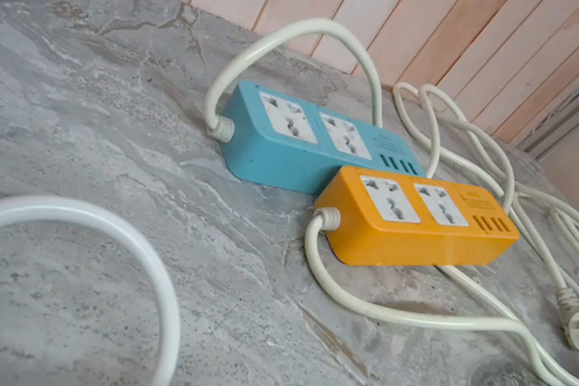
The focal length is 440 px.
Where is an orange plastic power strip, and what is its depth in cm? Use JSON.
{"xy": [410, 221], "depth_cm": 26.1}
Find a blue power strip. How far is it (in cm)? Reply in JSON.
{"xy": [293, 143], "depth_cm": 24.9}
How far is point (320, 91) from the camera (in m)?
0.39
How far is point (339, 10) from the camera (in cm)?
44.6
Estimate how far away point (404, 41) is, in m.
0.50
